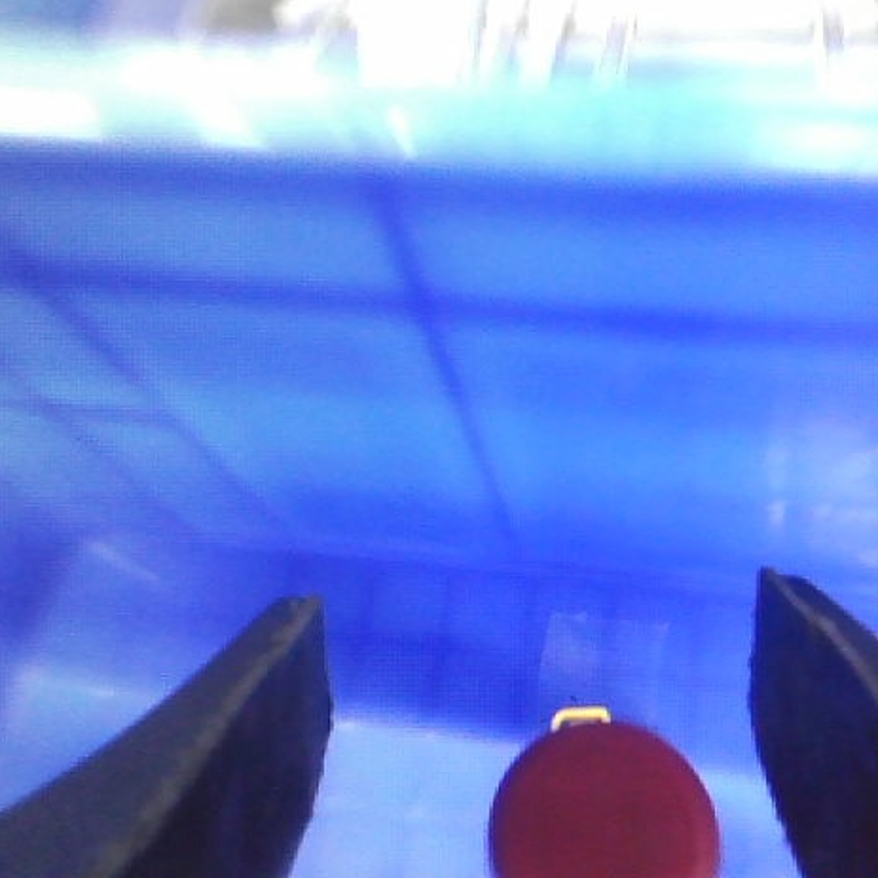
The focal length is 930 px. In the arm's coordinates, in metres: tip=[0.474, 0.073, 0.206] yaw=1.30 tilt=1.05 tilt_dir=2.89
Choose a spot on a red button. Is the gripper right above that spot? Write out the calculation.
Red button: at (598, 801)
Where the gripper would land: (559, 817)
Offset right in the picture ≈ 0.007 m
Offset up in the picture ≈ 0.002 m
Picture right, in the arm's axes = (cos(yaw), sin(yaw)) = (cos(1.30), sin(1.30)) = (0.267, 0.964)
Picture up, in the arm's axes = (-sin(yaw), cos(yaw)) = (-0.964, 0.267)
Move = offset right * picture right + offset up * picture up = 0.007 * (0.267, 0.964) + 0.002 * (-0.964, 0.267) = (0.000, 0.007) m
Goal = tip + move = (0.474, 0.073) + (0.000, 0.007) = (0.474, 0.080) m
Length of the move = sqrt(0.000^2 + 0.007^2) = 0.007 m
Lined up (within 0.02 m)? 0.007 < 0.02, so yes
